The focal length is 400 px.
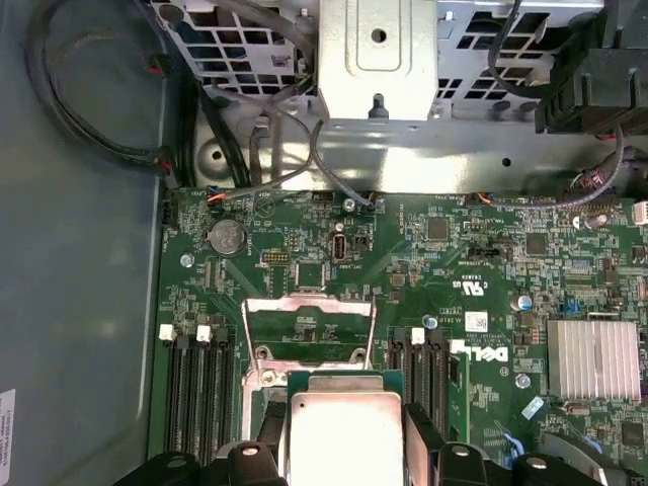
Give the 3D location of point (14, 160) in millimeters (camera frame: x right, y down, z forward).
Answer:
(-99, -28, 127)

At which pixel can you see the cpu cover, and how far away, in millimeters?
[309, 302], 181 millimeters

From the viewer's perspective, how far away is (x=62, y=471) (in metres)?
0.156

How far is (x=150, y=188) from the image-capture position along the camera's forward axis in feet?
0.740

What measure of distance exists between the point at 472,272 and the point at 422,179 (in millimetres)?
66

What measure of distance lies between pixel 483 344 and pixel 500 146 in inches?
4.94

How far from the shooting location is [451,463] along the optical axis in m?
0.097

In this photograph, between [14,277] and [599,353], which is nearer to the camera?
[14,277]

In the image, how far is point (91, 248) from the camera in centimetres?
17.2

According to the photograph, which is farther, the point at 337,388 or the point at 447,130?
the point at 447,130

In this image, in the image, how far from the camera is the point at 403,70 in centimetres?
16.0

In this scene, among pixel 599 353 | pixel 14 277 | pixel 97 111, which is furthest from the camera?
pixel 599 353

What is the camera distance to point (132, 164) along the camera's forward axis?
18.3 cm

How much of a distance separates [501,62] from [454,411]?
189mm

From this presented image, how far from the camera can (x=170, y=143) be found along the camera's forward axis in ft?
0.809

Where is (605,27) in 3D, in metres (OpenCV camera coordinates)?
(0.121, -0.094, 0.170)

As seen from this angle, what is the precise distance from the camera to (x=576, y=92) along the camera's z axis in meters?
0.168

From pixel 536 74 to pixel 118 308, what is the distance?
0.826 feet
